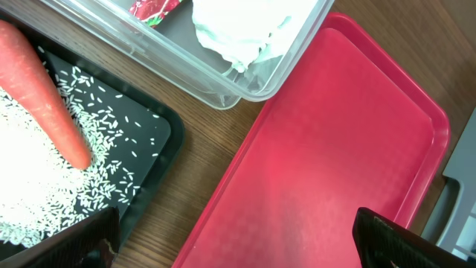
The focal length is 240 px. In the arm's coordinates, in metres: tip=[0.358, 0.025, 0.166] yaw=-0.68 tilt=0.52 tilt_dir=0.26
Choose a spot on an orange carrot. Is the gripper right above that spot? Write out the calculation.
Orange carrot: pixel (25, 80)
Spot straight below the gripper: (185, 158)
Error right in the picture ≈ -0.126 m
Error up in the picture ≈ 0.070 m
Picture right, in the arm's axes = (cos(yaw), sin(yaw)) = (cos(-0.68), sin(-0.68)) = (0.778, -0.629)
Picture up, in the arm's axes = (-sin(yaw), cos(yaw)) = (0.629, 0.778)
Move = error right * picture right + error up * picture up = -0.126 * (0.778, -0.629) + 0.070 * (0.629, 0.778) = (-0.054, 0.134) m
Target = tip + move = (0.358, 0.025) + (-0.054, 0.134) = (0.304, 0.159) m
Distance to move = sqrt((-0.054)^2 + 0.134^2) = 0.144 m
Lined up (within 0.02 m)? 0.144 >= 0.02, so no
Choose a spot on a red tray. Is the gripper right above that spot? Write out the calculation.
Red tray: pixel (343, 149)
Spot straight below the gripper: (185, 158)
Error right in the picture ≈ 0.210 m
Error up in the picture ≈ 0.004 m
Picture right, in the arm's axes = (cos(yaw), sin(yaw)) = (cos(-0.68), sin(-0.68)) = (0.778, -0.629)
Picture up, in the arm's axes = (-sin(yaw), cos(yaw)) = (0.629, 0.778)
Move = error right * picture right + error up * picture up = 0.210 * (0.778, -0.629) + 0.004 * (0.629, 0.778) = (0.166, -0.129) m
Target = tip + move = (0.358, 0.025) + (0.166, -0.129) = (0.524, -0.104) m
Distance to move = sqrt(0.166^2 + (-0.129)^2) = 0.210 m
Lined up (within 0.02 m)? 0.210 >= 0.02, so no
